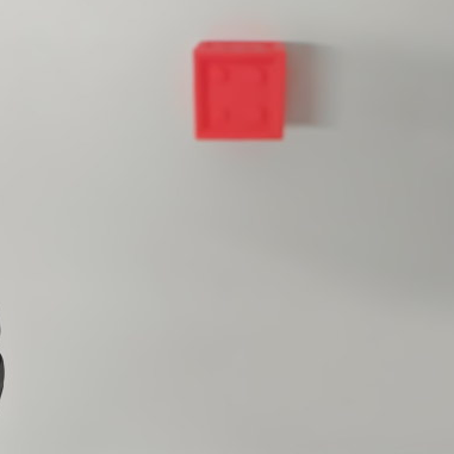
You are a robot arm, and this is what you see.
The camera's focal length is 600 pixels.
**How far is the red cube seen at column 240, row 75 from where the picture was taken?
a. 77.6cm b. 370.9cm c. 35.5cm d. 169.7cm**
c

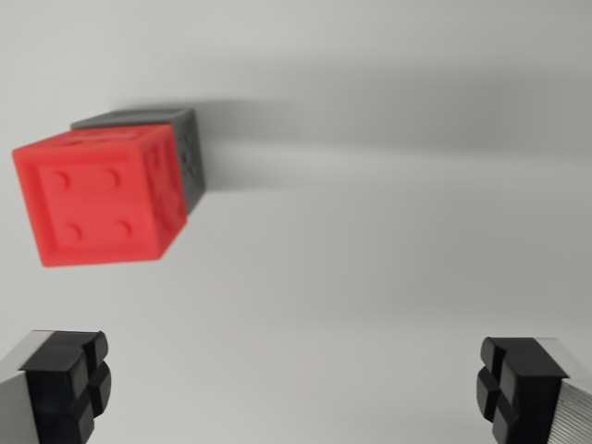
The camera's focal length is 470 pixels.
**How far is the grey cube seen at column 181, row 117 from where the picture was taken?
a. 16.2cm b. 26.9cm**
b

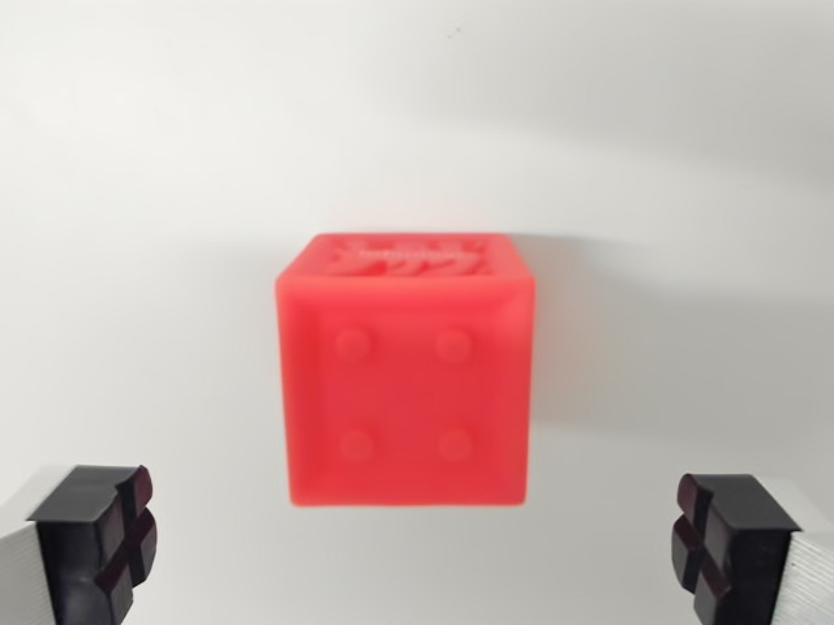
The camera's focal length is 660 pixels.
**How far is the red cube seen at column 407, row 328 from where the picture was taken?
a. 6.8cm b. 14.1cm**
b

